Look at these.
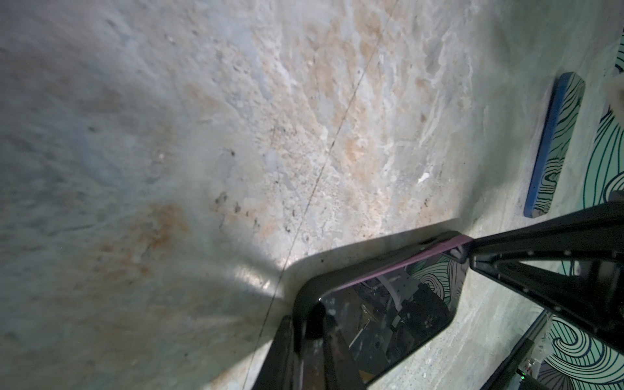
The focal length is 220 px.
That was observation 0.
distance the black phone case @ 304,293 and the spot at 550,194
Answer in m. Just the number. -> 0.348
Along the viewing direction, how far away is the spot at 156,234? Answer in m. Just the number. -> 0.066
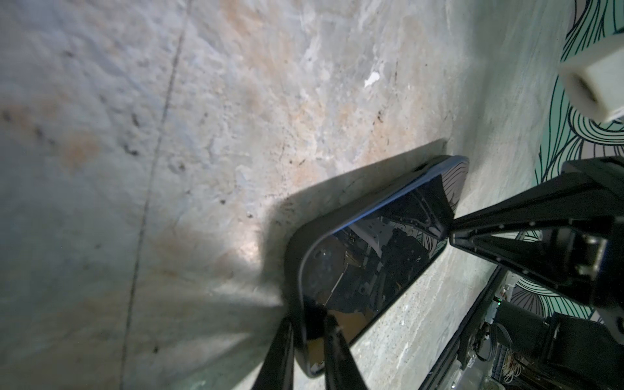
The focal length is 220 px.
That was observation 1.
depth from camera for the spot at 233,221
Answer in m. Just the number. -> 0.072
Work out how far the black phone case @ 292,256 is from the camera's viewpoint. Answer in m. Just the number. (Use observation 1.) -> 0.082
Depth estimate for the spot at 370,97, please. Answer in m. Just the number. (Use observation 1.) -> 0.101
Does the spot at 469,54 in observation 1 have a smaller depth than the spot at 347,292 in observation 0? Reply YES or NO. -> NO
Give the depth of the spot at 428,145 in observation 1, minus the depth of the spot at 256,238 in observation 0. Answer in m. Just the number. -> 0.061
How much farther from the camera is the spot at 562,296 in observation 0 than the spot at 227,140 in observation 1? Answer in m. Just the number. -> 0.069
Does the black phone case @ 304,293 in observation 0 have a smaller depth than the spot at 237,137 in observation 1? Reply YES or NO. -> NO
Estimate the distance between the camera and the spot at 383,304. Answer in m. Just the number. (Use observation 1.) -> 0.123
